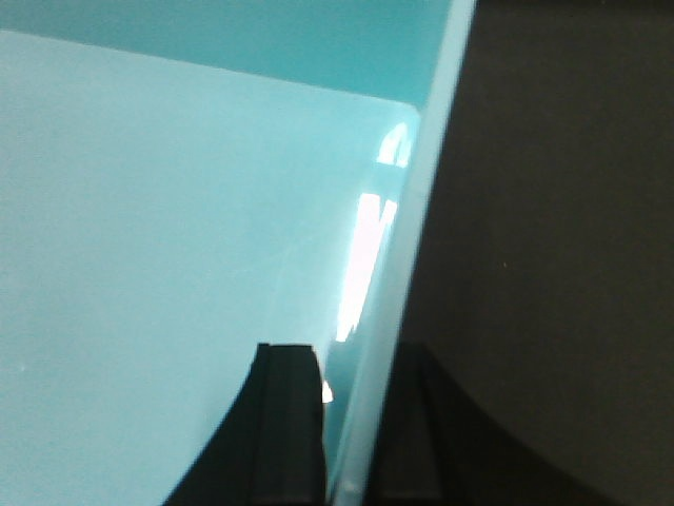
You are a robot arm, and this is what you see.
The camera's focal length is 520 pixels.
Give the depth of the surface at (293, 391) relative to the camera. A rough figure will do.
It's roughly 4 inches from the lens.
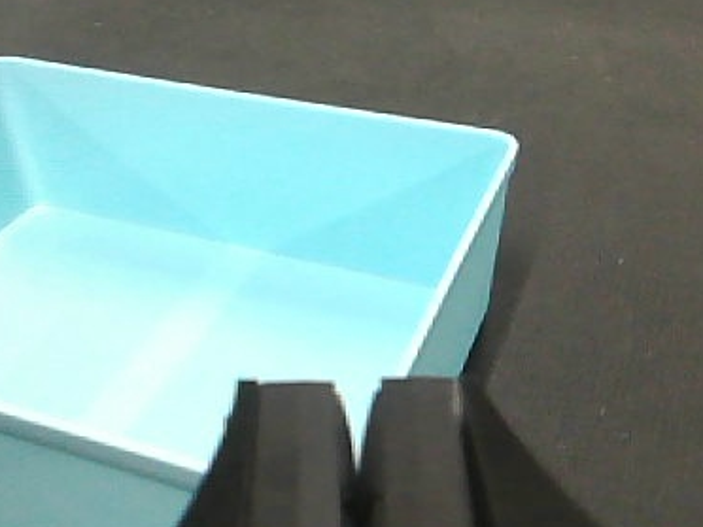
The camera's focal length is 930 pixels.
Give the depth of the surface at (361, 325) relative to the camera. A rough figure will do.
It's roughly 19 inches from the lens.
